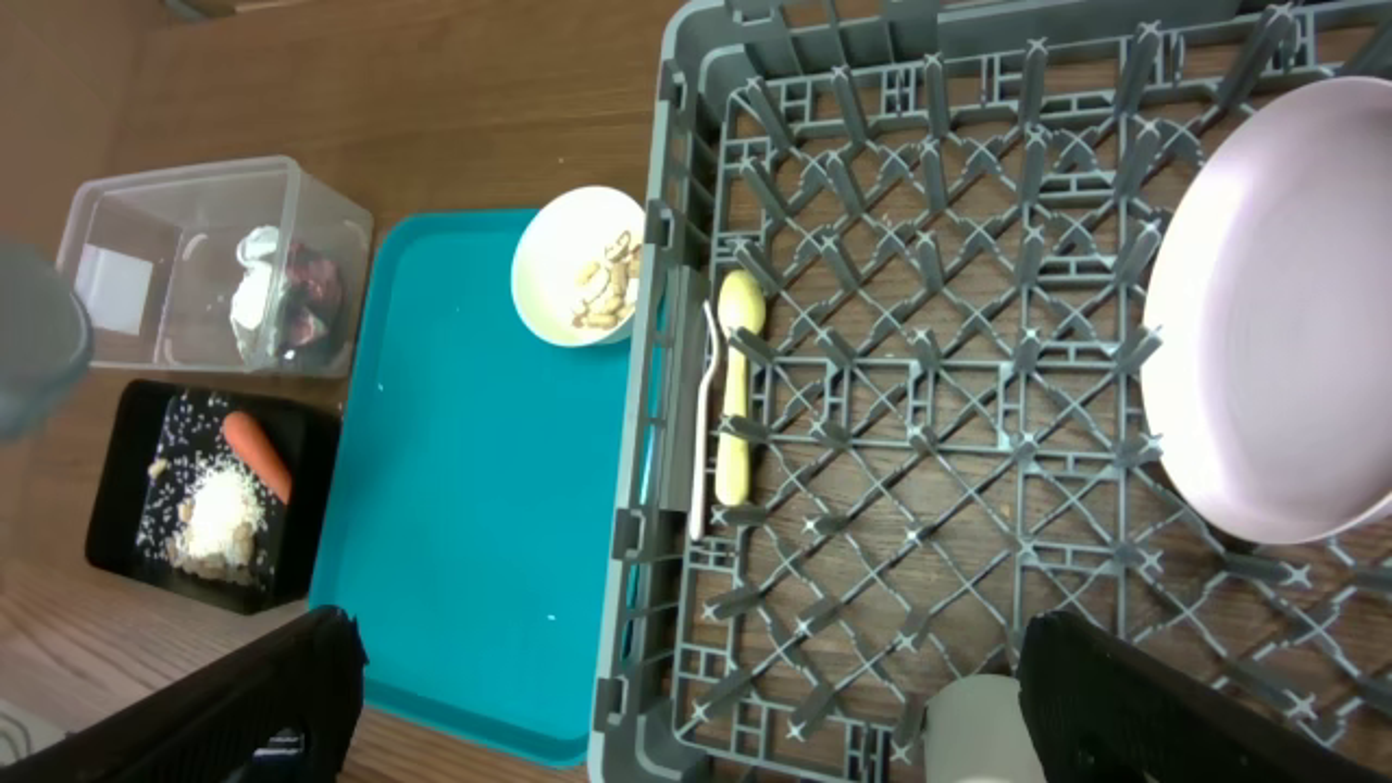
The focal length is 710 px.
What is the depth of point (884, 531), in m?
0.434
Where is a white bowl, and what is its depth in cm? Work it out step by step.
Pixel: (577, 225)
Endpoints: (566, 347), (585, 187)
Span in pixels = √((585 − 566)² + (347 − 187)²) = 161 px
True span ≈ 12.0 cm
Distance = focal length × true span ÷ span in pixels = 710 × 12.0 ÷ 161 = 52.9 cm
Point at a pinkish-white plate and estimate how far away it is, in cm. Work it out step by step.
Pixel: (1269, 301)
Endpoints: (1266, 107), (1266, 542)
Span in pixels = 542 − 107 = 435 px
True span ≈ 18.4 cm
Distance = focal length × true span ÷ span in pixels = 710 × 18.4 ÷ 435 = 30.0 cm
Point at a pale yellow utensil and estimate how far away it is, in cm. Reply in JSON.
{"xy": [742, 312], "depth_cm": 46.6}
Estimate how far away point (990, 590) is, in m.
0.403
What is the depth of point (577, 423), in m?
0.540
